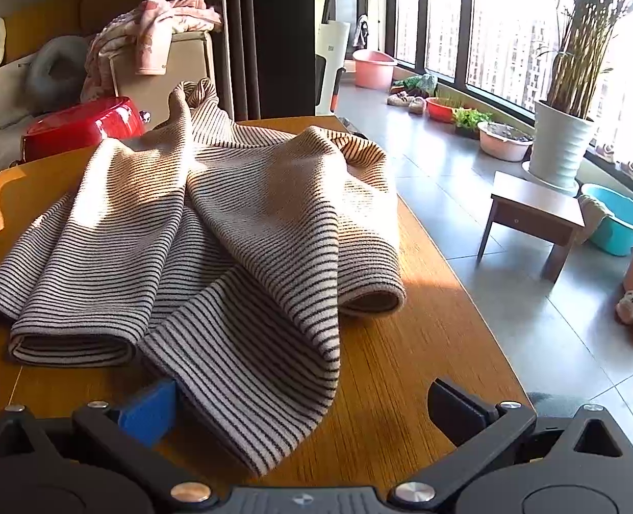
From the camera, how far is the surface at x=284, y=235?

0.204 m

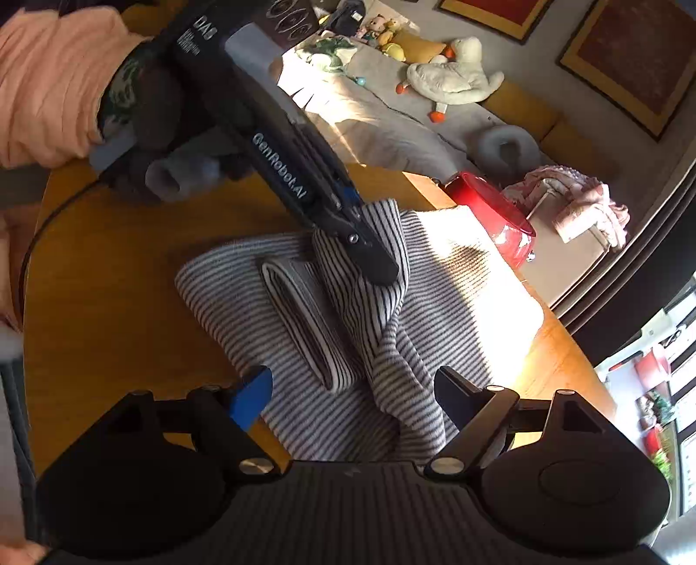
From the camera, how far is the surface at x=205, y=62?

0.109 m

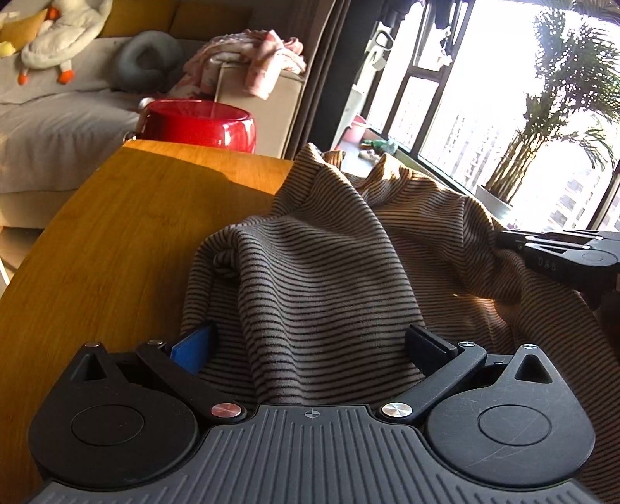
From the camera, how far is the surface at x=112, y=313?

0.142 m

